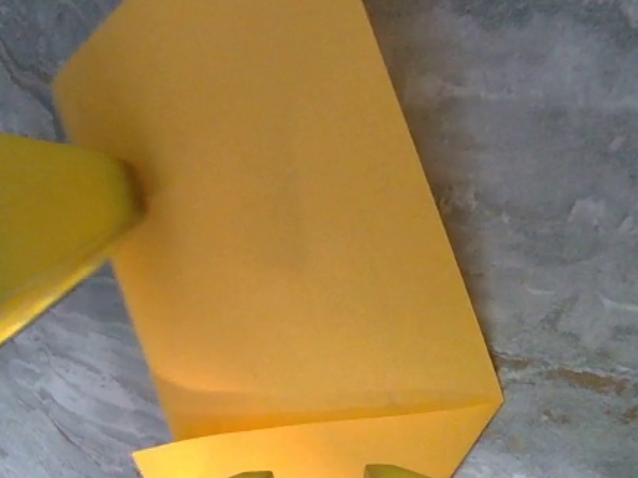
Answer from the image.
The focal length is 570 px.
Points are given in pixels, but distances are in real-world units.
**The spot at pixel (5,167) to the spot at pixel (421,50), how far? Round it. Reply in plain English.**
The 3D distance between the spot at pixel (5,167) and the spot at pixel (421,50) comes to 8 centimeters.

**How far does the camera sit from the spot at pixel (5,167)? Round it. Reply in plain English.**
Relative to the camera, the spot at pixel (5,167) sits at a depth of 10 centimeters.

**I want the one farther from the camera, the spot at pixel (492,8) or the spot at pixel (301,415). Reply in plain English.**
Checking the spot at pixel (492,8) against the spot at pixel (301,415), the farther from the camera turns out to be the spot at pixel (301,415).

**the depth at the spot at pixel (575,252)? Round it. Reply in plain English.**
Seen from the camera, the spot at pixel (575,252) lies at a depth of 9 centimeters.

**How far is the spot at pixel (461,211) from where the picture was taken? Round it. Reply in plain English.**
Relative to the camera, the spot at pixel (461,211) sits at a depth of 11 centimeters.

